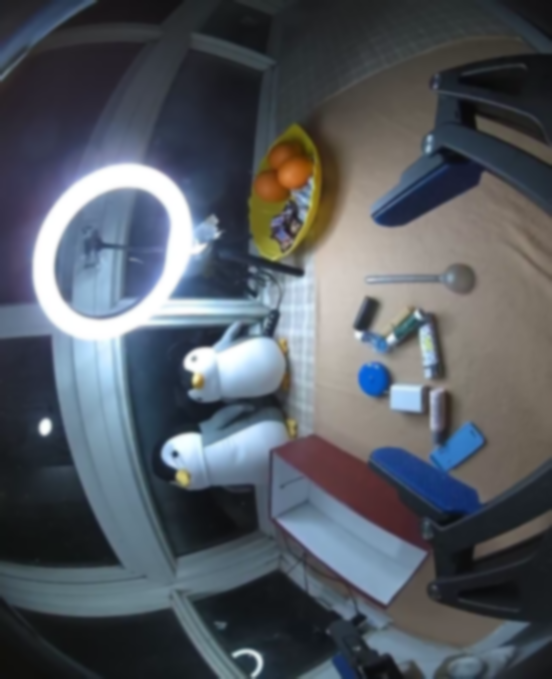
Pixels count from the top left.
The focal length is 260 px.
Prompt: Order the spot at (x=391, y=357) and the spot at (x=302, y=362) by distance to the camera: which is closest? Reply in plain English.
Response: The spot at (x=391, y=357) is closer to the camera.

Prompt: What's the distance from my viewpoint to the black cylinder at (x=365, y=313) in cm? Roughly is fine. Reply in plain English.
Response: 37 centimetres from the camera.

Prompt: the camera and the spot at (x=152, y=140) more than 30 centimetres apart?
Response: yes

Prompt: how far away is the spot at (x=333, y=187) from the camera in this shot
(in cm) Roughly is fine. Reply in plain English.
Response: Depth: 41 centimetres.

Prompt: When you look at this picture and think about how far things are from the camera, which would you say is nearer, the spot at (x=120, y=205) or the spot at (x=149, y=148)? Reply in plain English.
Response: The spot at (x=120, y=205) is closer to the camera.

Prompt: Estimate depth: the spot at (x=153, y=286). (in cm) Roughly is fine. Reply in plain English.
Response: Maybe 38 centimetres.

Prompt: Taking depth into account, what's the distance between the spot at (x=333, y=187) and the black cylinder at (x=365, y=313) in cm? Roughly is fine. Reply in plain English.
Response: 24 centimetres

